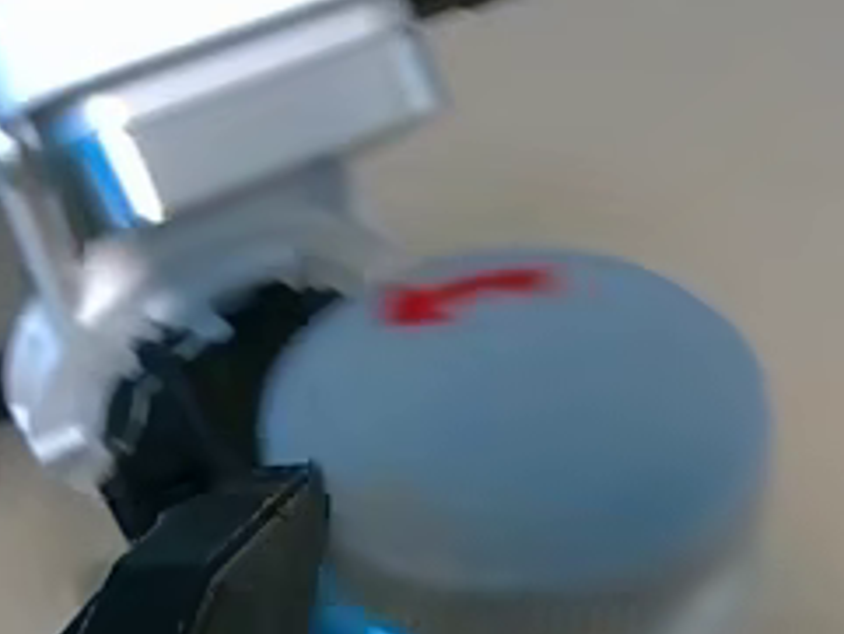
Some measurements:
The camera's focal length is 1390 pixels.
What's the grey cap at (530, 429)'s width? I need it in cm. Looks like 5 cm.
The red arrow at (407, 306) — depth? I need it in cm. That's 16 cm.
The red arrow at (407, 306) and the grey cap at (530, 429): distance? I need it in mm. Close to 25 mm.
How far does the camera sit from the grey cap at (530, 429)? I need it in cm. About 14 cm from the camera.
